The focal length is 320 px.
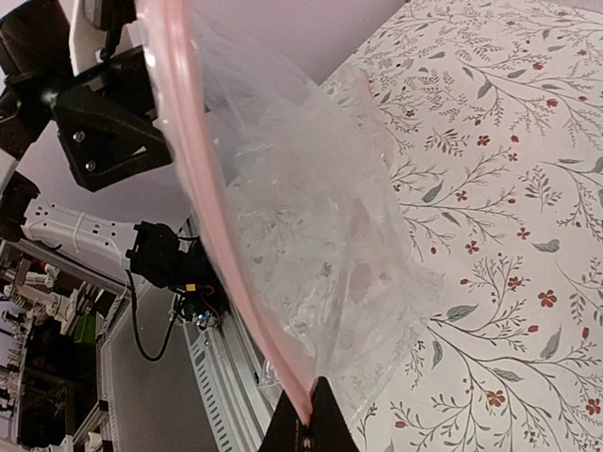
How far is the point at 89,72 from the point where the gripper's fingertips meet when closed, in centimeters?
21.4

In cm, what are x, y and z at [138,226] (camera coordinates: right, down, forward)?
(-25.3, 0.3, 45.3)

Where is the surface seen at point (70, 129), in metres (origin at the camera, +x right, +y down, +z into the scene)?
(-0.127, -0.052, 0.139)

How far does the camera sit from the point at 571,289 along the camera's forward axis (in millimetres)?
206

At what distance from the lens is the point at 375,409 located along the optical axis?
0.272 meters

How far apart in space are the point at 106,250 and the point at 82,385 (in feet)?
11.163

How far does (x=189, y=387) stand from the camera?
17.72 inches

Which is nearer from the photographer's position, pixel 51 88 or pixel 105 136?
pixel 105 136

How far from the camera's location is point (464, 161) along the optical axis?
336 mm

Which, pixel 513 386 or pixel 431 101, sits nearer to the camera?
pixel 513 386

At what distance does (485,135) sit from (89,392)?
377.4 cm

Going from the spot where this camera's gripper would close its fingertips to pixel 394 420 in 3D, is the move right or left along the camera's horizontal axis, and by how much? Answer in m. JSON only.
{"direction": "right", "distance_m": 0.085}

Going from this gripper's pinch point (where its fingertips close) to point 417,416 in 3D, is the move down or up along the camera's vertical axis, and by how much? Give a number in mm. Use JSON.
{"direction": "down", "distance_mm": 123}

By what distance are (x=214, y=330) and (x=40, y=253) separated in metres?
0.473

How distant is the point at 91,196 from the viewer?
59.7 cm

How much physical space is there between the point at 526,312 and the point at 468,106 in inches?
10.60

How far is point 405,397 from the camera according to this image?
261mm

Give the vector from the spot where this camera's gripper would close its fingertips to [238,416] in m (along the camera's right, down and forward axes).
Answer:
(-0.085, 0.200, 0.272)

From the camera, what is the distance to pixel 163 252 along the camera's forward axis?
0.462 m

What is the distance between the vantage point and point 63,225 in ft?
1.299

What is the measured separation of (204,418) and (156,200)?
1.554ft

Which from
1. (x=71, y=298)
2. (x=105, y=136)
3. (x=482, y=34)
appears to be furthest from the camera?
(x=71, y=298)

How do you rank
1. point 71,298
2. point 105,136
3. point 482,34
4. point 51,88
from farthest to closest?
1. point 71,298
2. point 482,34
3. point 51,88
4. point 105,136

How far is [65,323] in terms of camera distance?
1034 millimetres

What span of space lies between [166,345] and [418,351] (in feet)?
1.545

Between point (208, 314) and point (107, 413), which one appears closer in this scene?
point (208, 314)

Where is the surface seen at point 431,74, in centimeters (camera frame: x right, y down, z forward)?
(19.9, -23.2, 43.5)
